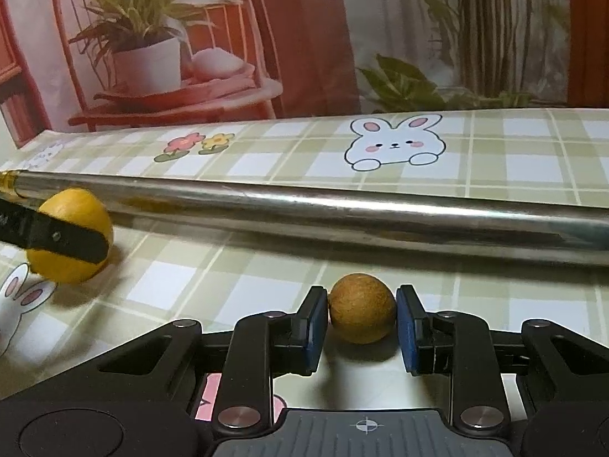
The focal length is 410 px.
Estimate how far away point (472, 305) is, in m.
0.169
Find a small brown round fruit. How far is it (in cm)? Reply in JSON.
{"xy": [360, 300], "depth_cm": 13.4}
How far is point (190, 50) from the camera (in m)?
0.554
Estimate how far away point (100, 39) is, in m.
0.553
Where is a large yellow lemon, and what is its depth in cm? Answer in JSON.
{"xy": [75, 205], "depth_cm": 20.2}
